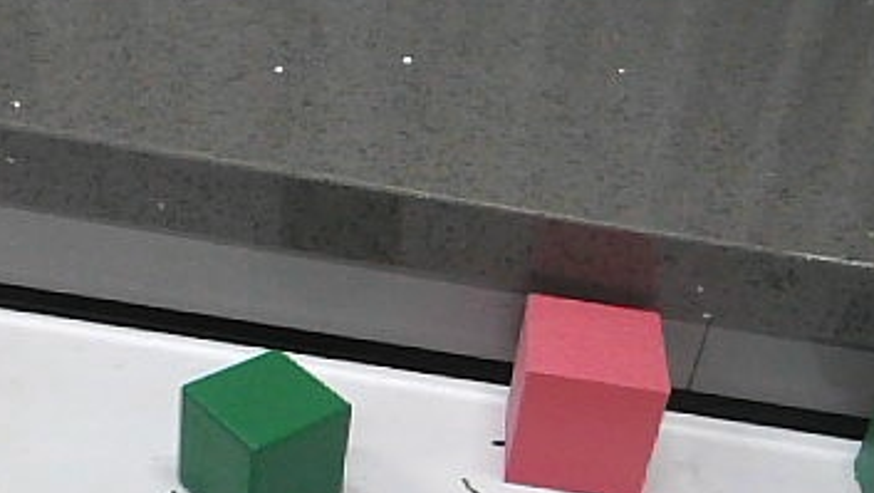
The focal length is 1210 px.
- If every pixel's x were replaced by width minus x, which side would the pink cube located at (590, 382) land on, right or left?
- left
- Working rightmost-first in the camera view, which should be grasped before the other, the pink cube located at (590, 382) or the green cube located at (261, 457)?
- the pink cube
